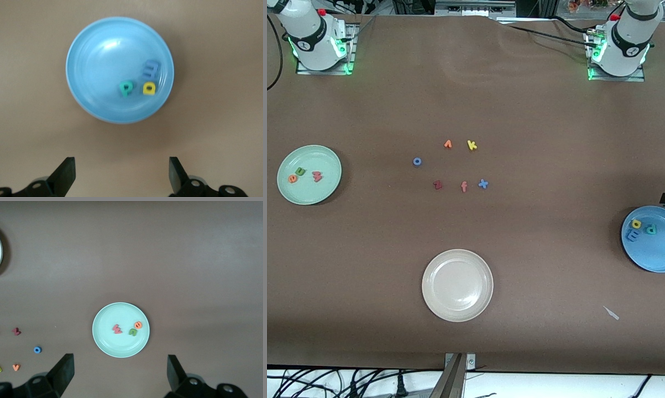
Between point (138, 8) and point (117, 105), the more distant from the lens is point (117, 105).
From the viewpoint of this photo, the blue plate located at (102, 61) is 30.1 centimeters away.
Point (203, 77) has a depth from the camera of 31.1 centimeters.
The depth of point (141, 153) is 39.5 centimeters.
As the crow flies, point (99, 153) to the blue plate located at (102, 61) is 23.1 centimeters.
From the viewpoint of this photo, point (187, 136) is 37.0 centimeters away.
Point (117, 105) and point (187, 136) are 17.8 centimeters apart.
